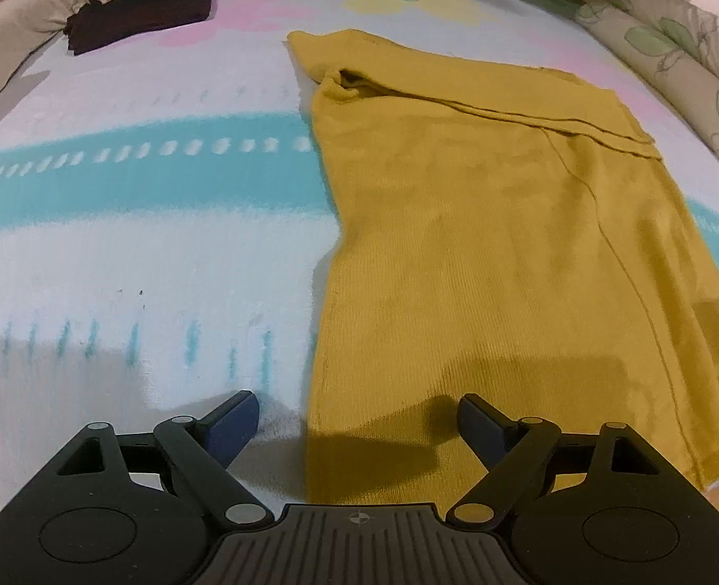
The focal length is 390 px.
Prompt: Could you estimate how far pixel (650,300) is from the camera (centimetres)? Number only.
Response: 21

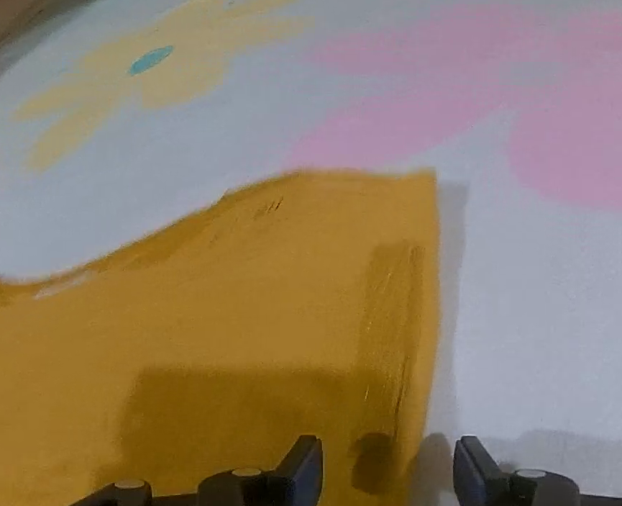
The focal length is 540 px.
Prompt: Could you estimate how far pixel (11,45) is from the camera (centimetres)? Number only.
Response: 81

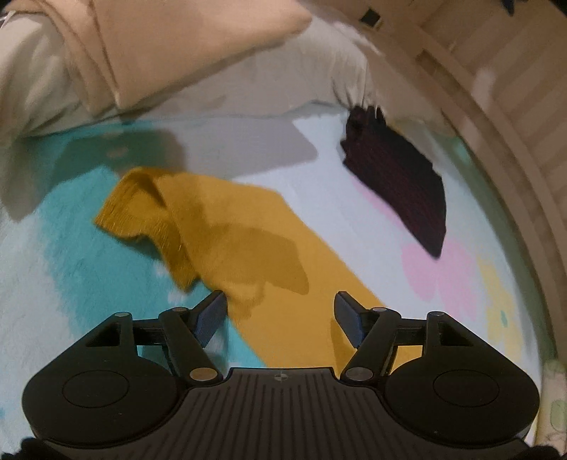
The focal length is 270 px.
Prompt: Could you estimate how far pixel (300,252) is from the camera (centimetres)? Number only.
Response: 19

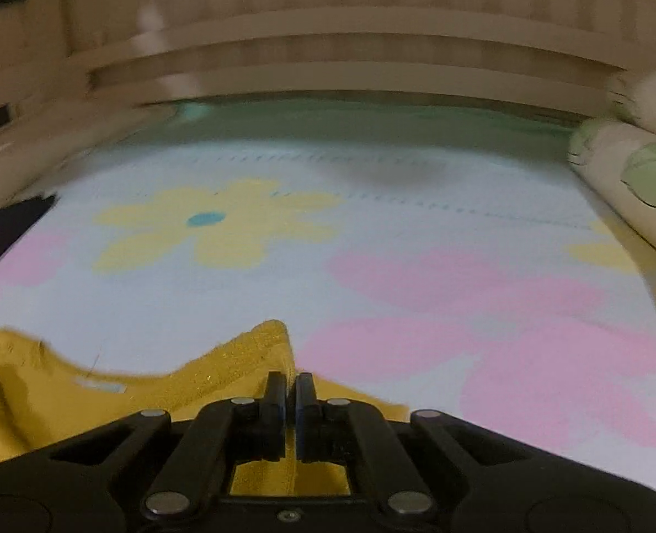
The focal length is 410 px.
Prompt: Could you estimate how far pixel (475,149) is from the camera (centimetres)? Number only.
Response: 70

